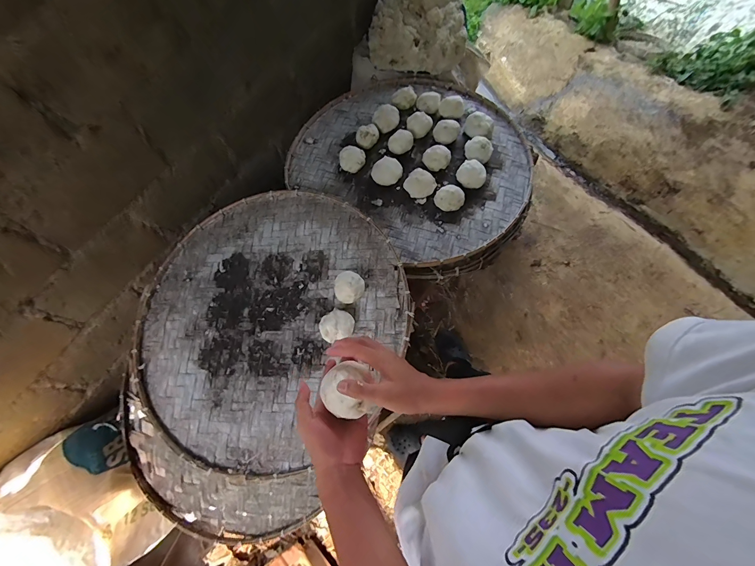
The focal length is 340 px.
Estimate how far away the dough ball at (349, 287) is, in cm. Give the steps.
Opposite edges: (349, 270), (349, 304)
Physical size ≈ 8.2 cm
Apparent size = 304 - 270 = 34 px
Depth = focal length · physical size / apparent size = 340 · 8.2 / 34 = 82.0 cm
